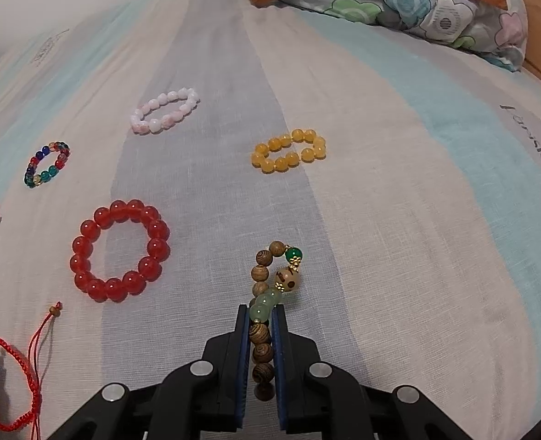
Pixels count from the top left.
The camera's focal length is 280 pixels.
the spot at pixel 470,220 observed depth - 182 mm.
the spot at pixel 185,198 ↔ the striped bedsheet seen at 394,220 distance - 146 mm.
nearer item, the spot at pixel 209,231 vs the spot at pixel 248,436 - The spot at pixel 248,436.
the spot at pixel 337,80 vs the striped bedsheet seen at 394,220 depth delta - 120 mm.
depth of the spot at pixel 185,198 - 194 mm.
